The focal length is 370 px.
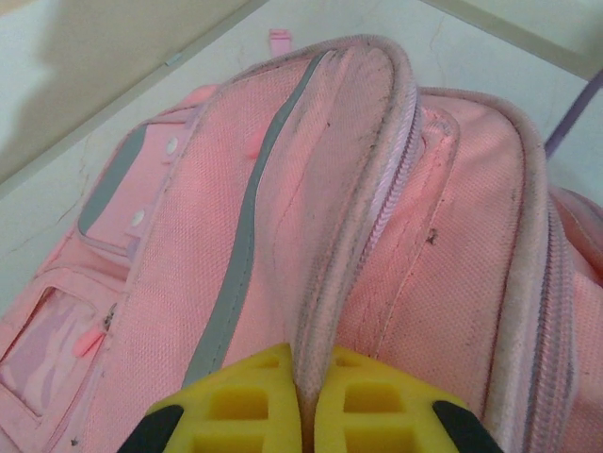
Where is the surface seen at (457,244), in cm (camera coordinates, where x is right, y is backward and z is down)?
(4.1, -9.8, 0.5)

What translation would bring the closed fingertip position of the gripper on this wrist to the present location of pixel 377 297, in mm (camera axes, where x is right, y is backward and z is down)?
(19, -8, -15)

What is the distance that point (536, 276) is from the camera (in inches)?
3.36

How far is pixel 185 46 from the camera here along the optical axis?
0.481 metres

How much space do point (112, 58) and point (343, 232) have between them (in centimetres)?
45.6

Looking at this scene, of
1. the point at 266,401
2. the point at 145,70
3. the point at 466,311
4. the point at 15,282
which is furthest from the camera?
the point at 145,70

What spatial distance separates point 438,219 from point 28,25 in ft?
1.397

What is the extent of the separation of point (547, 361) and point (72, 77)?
0.485m

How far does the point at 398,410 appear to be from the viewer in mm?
65

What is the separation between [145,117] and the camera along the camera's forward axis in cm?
42.9

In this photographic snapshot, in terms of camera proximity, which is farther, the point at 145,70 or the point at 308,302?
the point at 145,70

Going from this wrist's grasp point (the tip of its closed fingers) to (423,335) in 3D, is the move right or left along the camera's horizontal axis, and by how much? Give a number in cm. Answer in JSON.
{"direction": "right", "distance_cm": 2.9}

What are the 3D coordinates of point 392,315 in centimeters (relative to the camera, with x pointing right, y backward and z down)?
(2.4, -9.9, 2.4)

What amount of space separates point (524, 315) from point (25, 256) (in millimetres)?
423

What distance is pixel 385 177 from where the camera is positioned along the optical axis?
0.281ft

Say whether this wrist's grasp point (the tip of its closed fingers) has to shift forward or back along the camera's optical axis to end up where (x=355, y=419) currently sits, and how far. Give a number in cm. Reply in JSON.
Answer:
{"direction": "back", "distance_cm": 3.4}

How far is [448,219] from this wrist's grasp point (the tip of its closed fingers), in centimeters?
5.5

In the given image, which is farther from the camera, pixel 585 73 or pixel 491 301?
pixel 585 73

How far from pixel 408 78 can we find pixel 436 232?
42 millimetres

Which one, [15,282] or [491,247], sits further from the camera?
[15,282]

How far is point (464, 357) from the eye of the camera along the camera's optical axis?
0.281 feet

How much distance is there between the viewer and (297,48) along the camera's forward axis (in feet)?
1.518

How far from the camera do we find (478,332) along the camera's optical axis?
0.086m

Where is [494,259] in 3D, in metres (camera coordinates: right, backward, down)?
(0.048, -0.092, 0.008)

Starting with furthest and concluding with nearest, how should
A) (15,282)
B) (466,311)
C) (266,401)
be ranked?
(15,282) > (466,311) > (266,401)

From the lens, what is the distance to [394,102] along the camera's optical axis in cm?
9.4

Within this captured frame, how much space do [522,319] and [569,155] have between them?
39.1cm
